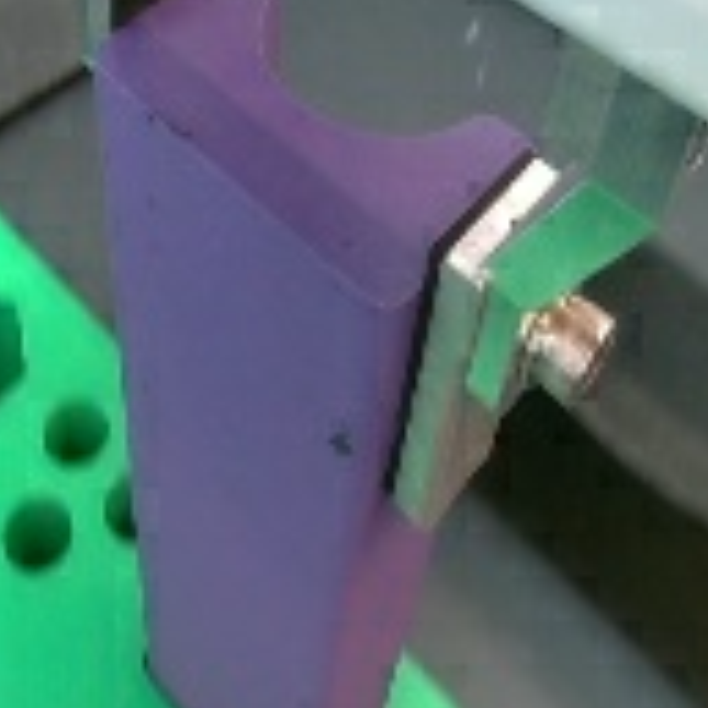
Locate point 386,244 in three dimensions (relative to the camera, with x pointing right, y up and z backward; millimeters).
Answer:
(4, 10, -115)

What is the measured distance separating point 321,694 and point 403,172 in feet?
0.26

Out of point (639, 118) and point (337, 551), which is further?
point (337, 551)

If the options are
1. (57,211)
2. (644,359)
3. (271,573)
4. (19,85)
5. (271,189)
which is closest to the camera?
(271,189)

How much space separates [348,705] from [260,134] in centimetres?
9.5

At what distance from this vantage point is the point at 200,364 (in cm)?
14.3

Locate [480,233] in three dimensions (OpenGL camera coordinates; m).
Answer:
(0.016, 0.011, -0.116)

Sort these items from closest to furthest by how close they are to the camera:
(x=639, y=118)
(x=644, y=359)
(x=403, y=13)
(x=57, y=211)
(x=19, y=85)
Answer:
1. (x=639, y=118)
2. (x=644, y=359)
3. (x=57, y=211)
4. (x=19, y=85)
5. (x=403, y=13)

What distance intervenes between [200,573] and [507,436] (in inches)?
6.48

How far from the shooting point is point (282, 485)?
140mm

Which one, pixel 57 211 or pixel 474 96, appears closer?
pixel 57 211

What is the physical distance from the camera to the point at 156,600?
0.653ft

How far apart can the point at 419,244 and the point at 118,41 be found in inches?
2.12

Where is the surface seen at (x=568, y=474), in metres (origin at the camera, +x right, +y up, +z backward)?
(0.072, -0.031, -0.302)

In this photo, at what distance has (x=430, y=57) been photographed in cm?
48.5

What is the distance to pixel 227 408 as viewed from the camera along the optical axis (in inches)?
5.62

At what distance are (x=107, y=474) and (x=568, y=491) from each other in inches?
6.14

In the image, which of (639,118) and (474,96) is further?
(474,96)

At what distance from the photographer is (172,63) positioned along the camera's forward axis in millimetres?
131

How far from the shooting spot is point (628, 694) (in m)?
0.30

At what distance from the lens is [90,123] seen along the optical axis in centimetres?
42.8

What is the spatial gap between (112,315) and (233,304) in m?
0.25

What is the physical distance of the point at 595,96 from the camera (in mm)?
101
